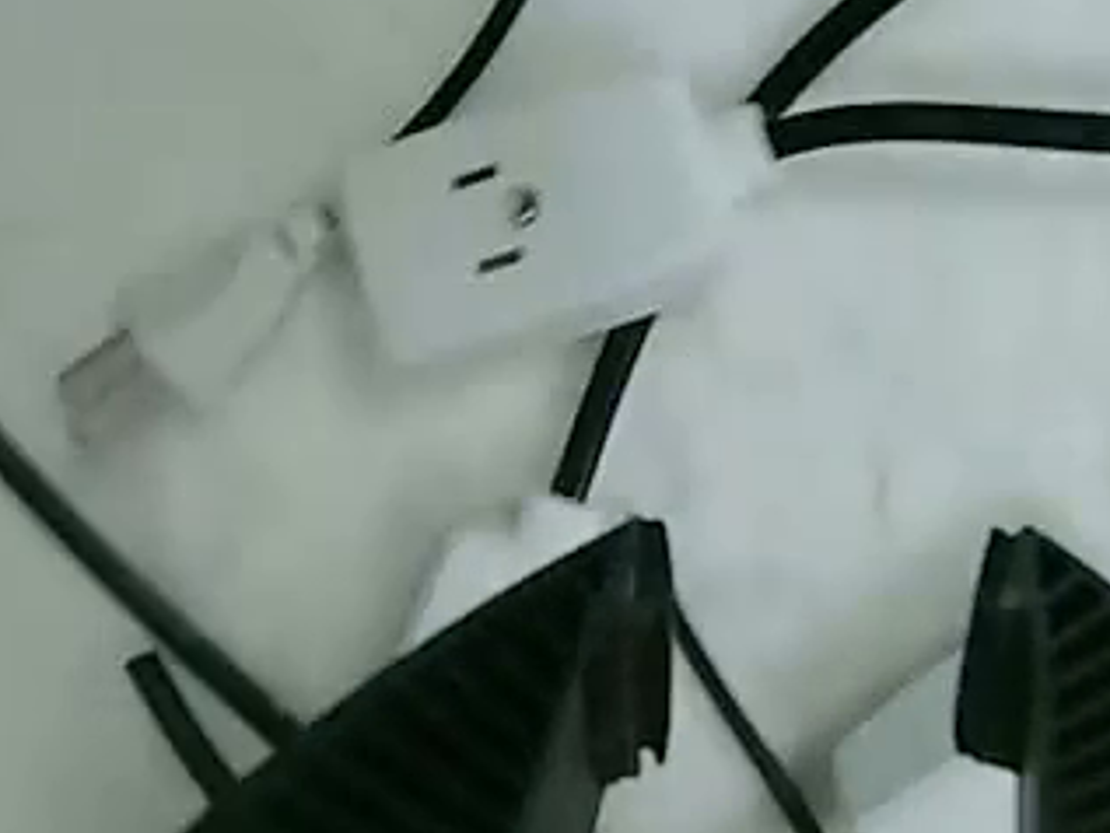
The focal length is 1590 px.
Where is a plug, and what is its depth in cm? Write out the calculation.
Position in the image: (562, 218)
Edge pixels: (357, 273), (770, 161)
Span in pixels = √((770 − 357)² + (273 − 161)²) = 428 px
Physical span ≈ 5.9 cm
Depth = focal length × physical span ÷ span in pixels = 1590 × 5.9 ÷ 428 = 21.9 cm
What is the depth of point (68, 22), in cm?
23.4
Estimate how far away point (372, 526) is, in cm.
23.7
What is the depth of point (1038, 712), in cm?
10.8
